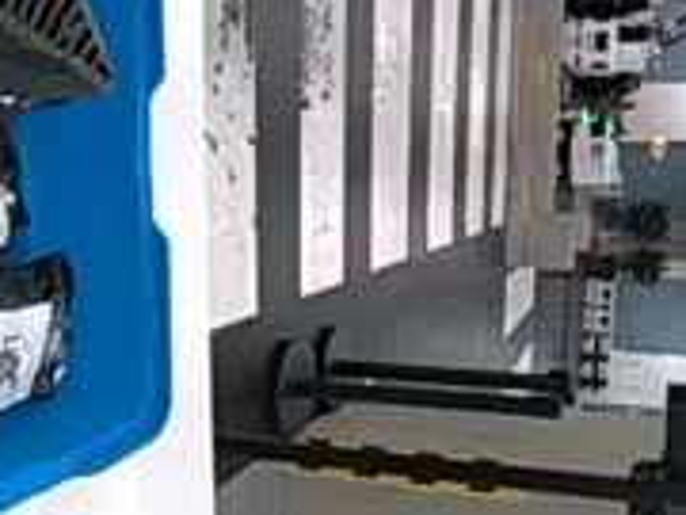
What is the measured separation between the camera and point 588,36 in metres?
9.076

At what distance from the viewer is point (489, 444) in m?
2.664

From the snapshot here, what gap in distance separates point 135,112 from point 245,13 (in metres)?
1.986

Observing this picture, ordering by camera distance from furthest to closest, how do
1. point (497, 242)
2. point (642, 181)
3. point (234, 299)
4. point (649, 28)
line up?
1. point (642, 181)
2. point (649, 28)
3. point (497, 242)
4. point (234, 299)

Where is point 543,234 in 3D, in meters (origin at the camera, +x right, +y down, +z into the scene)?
(1.763, -0.197, 7.164)

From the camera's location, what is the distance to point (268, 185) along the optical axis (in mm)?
2548

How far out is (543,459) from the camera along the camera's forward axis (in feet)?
8.361

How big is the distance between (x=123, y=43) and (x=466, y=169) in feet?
15.613

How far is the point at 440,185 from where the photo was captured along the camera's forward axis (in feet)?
14.808

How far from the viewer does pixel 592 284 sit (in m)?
10.876

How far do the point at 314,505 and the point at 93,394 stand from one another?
2.344 m

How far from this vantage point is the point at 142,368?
0.486 m

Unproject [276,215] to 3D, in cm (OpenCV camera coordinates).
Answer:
(-20.1, -12.6, 261.7)

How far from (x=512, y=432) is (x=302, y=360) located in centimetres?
75.8

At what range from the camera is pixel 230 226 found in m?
2.337

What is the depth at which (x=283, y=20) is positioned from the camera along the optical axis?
2.591 metres

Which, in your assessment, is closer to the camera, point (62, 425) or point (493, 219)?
point (62, 425)

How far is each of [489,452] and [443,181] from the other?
2.215 m

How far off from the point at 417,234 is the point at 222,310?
6.484 feet

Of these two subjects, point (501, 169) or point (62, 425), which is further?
point (501, 169)

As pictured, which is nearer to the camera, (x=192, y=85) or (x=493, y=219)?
(x=192, y=85)

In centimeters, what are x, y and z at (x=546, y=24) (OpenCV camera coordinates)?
(178.5, -201.7, 722.2)

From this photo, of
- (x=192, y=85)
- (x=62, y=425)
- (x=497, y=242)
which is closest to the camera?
(x=62, y=425)
